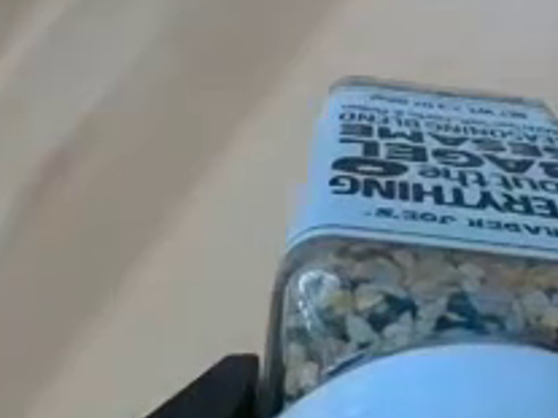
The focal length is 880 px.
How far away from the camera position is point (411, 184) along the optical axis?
104 mm

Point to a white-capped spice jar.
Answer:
[465,327]

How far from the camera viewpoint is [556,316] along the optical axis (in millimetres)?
83

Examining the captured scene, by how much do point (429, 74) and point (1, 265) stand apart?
17.3 centimetres

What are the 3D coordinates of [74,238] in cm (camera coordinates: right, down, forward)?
(-7.5, 1.1, 32.7)

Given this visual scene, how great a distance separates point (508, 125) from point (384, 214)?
0.144ft

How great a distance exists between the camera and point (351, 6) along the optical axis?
0.321 meters

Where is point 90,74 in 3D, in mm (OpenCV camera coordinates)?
(-70, -50, 333)

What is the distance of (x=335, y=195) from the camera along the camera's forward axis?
0.101 m

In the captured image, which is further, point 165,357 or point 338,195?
point 165,357

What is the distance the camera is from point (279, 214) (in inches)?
12.49

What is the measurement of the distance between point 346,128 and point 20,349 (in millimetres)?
236

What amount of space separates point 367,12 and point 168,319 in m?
0.133

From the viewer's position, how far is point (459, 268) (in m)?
0.086

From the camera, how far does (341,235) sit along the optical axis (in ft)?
0.297

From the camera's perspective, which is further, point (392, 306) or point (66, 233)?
point (66, 233)

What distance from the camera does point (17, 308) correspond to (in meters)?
0.328

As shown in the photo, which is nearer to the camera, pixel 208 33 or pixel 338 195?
pixel 338 195
